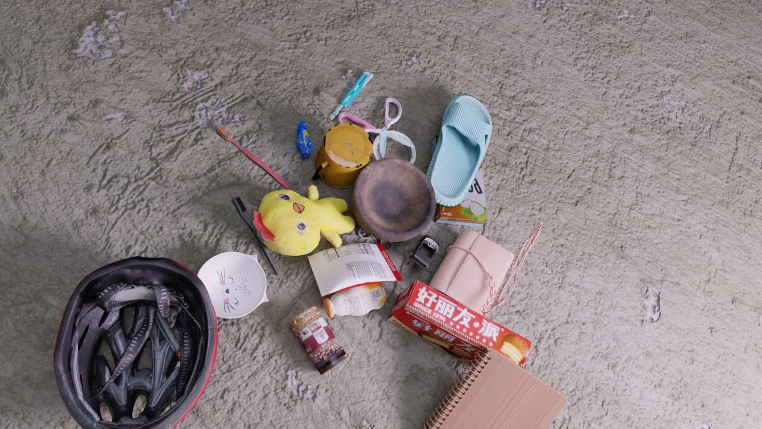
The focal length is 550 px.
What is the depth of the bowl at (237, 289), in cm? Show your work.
Edge pixels: (221, 253), (249, 313)
Physical size across the view ≈ 11.5 cm
Size in the image = √((249 − 221)² + (313 − 253)²) = 66 px
Distance = focal length × physical size ÷ size in the image = 550 × 11.5 ÷ 66 = 95.8 cm
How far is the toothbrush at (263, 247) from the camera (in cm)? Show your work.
Edge pixels: (235, 197), (276, 274)
Physical size across the view ≈ 16.0 cm
Size in the image = √((276 − 235)² + (274 − 197)²) = 87 px
Distance = focal length × physical size ÷ size in the image = 550 × 16.0 ÷ 87 = 101.1 cm
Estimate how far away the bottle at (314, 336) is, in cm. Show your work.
Edge pixels: (300, 313), (334, 366)
Physical size across the view ≈ 10.8 cm
Size in the image = √((334 − 300)² + (366 − 313)²) = 63 px
Distance = focal length × physical size ÷ size in the image = 550 × 10.8 ÷ 63 = 94.3 cm
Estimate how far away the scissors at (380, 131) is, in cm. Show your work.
Edge pixels: (389, 97), (412, 164)
Physical size across the view ≈ 14.6 cm
Size in the image = √((412 − 389)² + (164 − 97)²) = 71 px
Distance = focal length × physical size ÷ size in the image = 550 × 14.6 ÷ 71 = 113.1 cm
